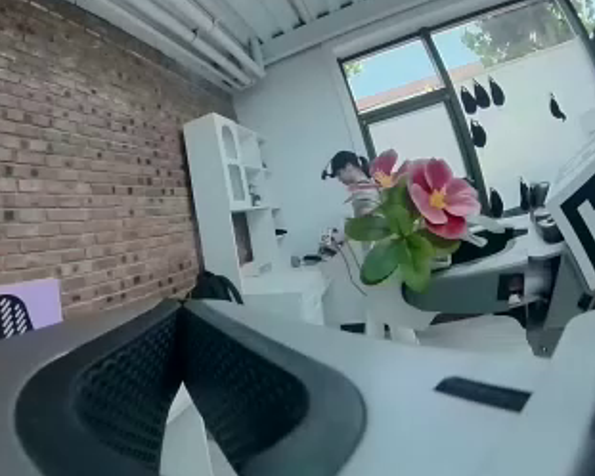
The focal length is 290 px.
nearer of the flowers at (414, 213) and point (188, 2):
The flowers at (414, 213)
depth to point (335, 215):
8.9 feet
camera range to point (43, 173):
2.7 feet
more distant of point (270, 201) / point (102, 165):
Point (270, 201)
